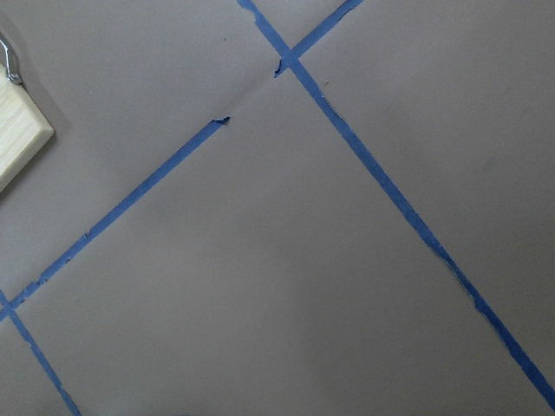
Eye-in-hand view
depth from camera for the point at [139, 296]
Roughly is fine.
around 39 centimetres
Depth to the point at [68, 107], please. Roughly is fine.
around 40 centimetres
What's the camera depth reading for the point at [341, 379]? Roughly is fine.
around 35 centimetres
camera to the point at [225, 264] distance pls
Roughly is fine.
around 37 centimetres
